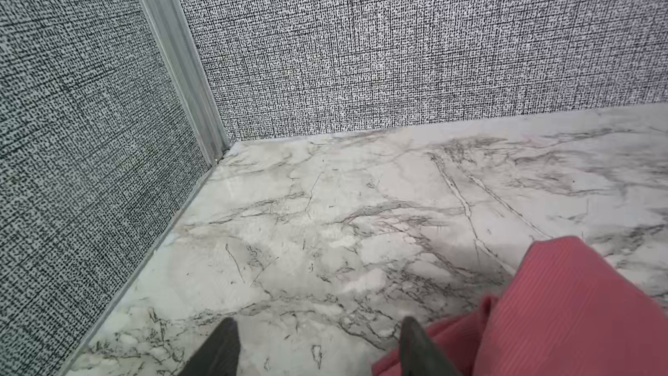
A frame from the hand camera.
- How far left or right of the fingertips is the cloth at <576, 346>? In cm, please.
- Right: 11.3 cm
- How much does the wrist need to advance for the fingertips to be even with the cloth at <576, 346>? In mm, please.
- 13 mm
